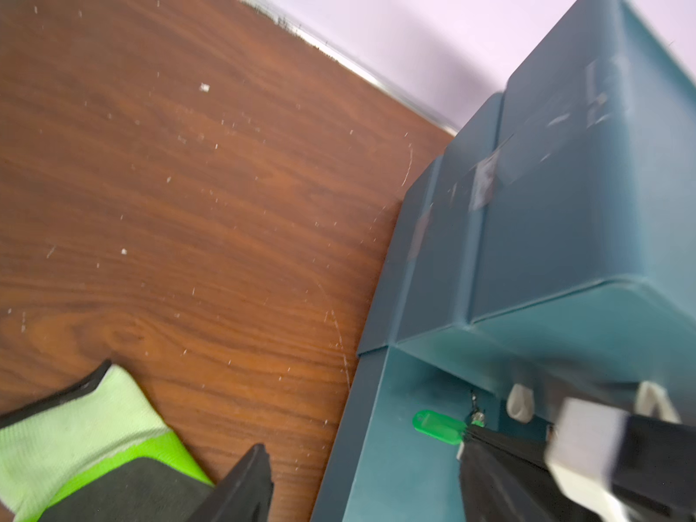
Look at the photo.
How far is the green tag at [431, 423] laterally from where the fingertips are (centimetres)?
right 5.8
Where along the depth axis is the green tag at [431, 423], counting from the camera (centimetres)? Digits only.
25.2
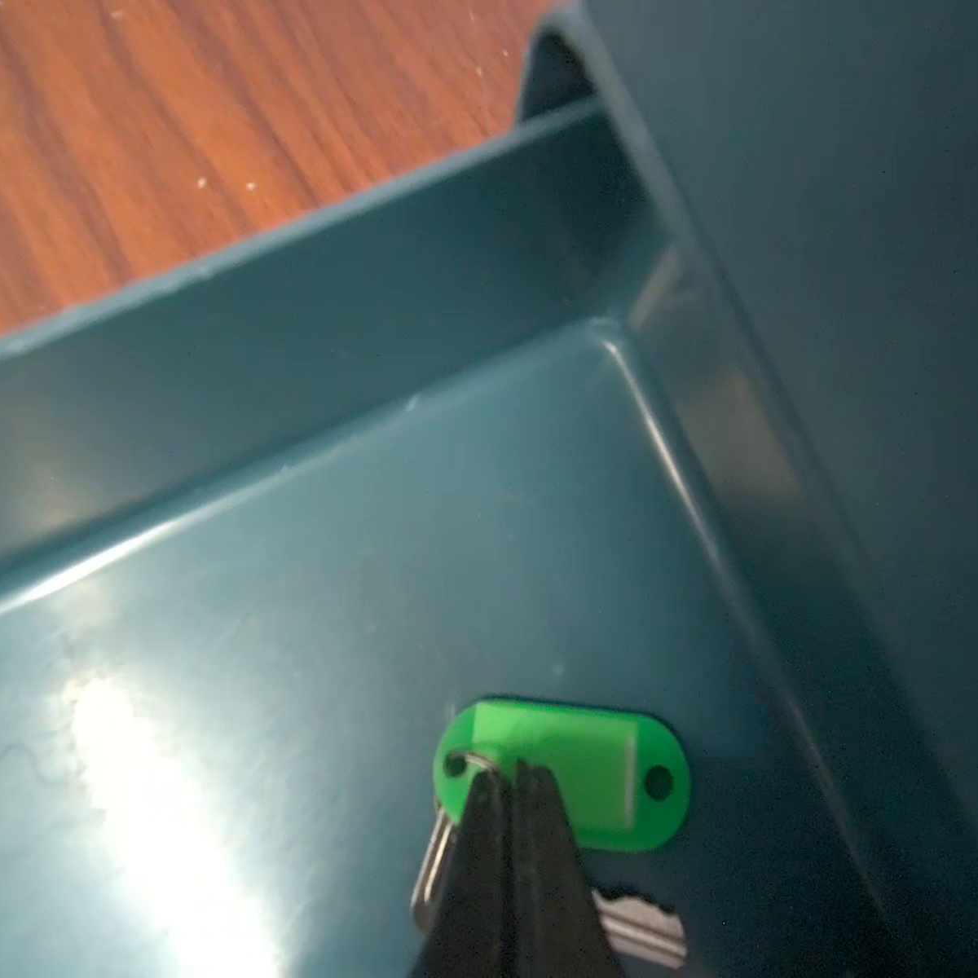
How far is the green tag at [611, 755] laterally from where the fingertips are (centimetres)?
right 2.4
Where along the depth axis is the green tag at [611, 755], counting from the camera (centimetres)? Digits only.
10.5
